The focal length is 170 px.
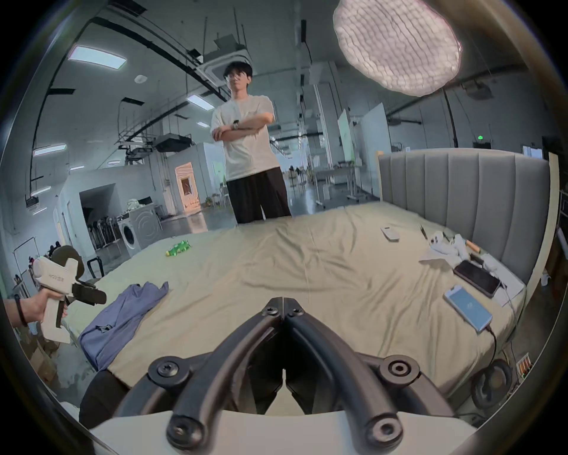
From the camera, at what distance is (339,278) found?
45.1 centimetres

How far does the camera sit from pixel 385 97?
4.90 metres

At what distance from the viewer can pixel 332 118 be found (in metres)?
5.08

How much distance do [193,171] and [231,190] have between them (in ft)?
23.32

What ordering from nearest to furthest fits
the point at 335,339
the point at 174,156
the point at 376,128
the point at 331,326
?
the point at 335,339, the point at 331,326, the point at 376,128, the point at 174,156

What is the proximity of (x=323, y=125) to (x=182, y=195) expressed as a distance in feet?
22.17

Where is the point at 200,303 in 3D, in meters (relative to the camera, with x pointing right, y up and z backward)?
(-0.250, -0.227, -0.430)

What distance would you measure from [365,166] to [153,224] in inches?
180.08

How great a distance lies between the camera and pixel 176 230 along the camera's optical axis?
4230 mm

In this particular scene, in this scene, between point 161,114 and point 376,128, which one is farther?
point 161,114

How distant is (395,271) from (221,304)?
511mm

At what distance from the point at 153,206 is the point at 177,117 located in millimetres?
5755

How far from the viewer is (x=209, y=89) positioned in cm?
328.6

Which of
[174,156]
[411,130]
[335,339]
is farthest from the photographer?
[174,156]

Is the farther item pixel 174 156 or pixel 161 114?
pixel 174 156

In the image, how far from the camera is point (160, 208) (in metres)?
6.27

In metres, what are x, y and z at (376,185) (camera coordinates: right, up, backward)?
(1.929, 0.872, -3.107)

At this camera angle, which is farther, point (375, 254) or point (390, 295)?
point (375, 254)

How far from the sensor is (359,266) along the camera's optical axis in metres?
0.48

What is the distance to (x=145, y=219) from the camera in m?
2.20

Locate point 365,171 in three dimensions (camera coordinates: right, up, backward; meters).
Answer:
(1.947, 1.331, -3.582)

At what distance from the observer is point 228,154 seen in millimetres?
998

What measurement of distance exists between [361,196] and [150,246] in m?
3.81
